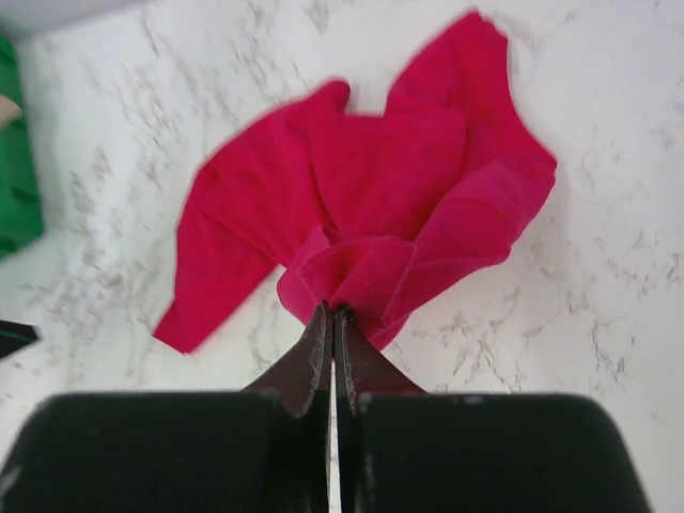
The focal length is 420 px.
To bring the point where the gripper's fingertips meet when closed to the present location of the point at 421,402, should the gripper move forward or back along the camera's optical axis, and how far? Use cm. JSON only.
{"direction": "back", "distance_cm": 11.5}

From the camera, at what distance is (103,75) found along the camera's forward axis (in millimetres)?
561

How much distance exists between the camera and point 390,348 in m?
0.367

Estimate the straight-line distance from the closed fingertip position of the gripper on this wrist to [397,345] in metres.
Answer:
0.230

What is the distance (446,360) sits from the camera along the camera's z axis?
352 millimetres

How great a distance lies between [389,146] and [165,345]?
302 mm

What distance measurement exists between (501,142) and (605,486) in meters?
0.386

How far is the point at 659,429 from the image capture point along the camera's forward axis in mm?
301

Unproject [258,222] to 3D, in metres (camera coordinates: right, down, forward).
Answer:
(-0.081, -0.034, 0.411)

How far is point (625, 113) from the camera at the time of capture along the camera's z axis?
365 mm

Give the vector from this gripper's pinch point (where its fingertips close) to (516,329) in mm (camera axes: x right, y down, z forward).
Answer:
(148, 39, 195)

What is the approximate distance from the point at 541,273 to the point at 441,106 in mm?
178

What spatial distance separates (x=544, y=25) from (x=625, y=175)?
174mm

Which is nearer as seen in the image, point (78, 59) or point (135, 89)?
point (135, 89)

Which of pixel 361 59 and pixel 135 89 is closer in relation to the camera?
pixel 361 59

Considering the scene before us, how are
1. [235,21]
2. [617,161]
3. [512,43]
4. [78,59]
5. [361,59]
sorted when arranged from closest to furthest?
[617,161], [512,43], [361,59], [235,21], [78,59]

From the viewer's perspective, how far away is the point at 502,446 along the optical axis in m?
0.031

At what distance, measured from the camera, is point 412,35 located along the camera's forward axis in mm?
445

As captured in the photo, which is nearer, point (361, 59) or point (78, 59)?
point (361, 59)

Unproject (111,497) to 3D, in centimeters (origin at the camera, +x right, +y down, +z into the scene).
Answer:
(-1.6, 1.7, 2.9)

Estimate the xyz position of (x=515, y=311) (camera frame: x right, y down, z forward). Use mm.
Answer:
(147, 45, 347)

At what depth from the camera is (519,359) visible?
0.337m

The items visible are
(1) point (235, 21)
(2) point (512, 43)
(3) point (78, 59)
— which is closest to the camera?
(2) point (512, 43)

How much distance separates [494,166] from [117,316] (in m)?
0.413

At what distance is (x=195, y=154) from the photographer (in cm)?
48.3

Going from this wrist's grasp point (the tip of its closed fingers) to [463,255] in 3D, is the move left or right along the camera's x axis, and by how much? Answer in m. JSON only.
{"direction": "right", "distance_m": 0.094}

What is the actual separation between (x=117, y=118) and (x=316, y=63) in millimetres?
271
